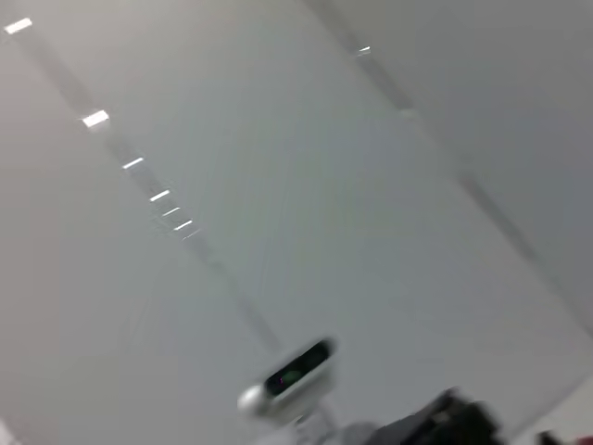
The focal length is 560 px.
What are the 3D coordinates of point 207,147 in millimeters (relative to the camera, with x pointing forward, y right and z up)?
(863, -147, 117)

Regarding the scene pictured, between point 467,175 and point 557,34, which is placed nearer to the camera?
point 557,34

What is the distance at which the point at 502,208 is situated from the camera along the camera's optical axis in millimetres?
883

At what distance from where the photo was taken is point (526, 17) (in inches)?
29.96

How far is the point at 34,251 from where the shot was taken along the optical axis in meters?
0.819

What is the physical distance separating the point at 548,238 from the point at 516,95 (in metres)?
0.221

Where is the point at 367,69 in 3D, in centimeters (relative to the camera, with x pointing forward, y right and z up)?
(90.6, 10.4, 24.9)

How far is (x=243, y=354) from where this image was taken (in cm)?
83.4

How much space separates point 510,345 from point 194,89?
62.9 centimetres

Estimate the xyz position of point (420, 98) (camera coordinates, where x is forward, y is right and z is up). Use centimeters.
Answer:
(89.7, 18.7, 19.9)

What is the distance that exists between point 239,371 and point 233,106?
404 millimetres

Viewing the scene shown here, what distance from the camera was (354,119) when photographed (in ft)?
2.939

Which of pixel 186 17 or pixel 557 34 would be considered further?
pixel 186 17

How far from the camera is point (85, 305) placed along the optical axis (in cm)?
81.9

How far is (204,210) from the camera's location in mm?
852

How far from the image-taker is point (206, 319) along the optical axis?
83.5 centimetres

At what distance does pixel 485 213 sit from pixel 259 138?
376mm

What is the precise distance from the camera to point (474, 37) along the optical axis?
81.2 centimetres

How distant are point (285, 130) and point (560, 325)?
1.727 ft

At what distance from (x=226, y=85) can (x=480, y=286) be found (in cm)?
50.6
